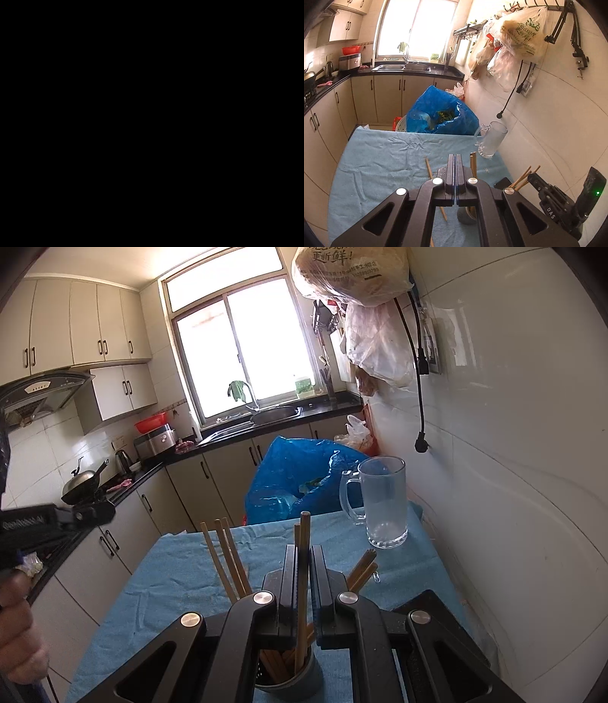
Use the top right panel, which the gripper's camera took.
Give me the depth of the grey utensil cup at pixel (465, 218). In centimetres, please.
I'd say 22.8 centimetres.
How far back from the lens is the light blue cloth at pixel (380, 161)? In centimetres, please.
The light blue cloth at pixel (380, 161) sits about 34.5 centimetres away.
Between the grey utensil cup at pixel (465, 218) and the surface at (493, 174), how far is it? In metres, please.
Approximately 0.246 metres.
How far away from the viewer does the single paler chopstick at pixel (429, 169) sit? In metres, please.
Approximately 0.384 metres.
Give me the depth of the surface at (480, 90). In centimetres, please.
Approximately 94.8 centimetres.
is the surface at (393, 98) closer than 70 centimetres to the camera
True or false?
false
